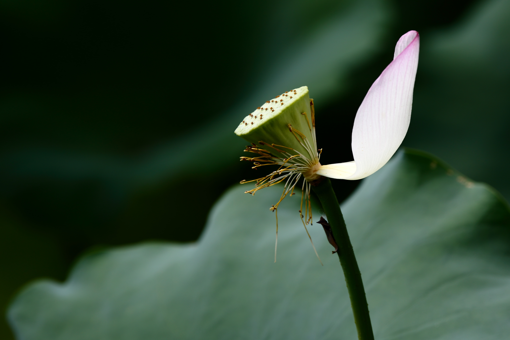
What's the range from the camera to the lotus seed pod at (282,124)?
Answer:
approximately 35.0 centimeters
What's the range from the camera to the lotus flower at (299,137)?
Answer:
approximately 36.0 centimeters
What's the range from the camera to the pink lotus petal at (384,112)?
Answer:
approximately 31.0 centimeters
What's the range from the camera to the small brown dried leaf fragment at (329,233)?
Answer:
approximately 34.6 centimeters
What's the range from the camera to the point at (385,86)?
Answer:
approximately 30.7 centimeters
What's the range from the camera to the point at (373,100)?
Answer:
approximately 31.0 centimeters
